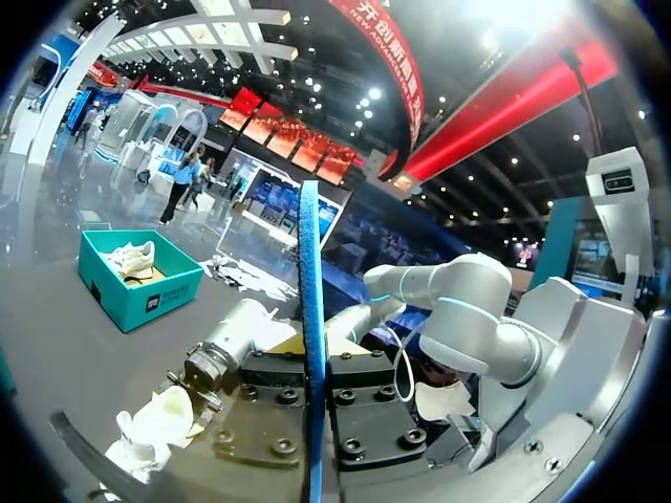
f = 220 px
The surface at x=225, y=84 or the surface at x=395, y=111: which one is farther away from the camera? The surface at x=225, y=84.
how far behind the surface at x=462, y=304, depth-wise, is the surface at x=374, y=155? Around 20.2 feet.
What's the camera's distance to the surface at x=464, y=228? Around 21.7 feet.
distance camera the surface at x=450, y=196 Around 21.3 feet.
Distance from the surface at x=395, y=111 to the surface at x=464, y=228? Around 15.4 feet.
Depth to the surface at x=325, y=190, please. Around 21.5 feet.
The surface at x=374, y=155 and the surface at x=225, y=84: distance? Around 18.7 feet.
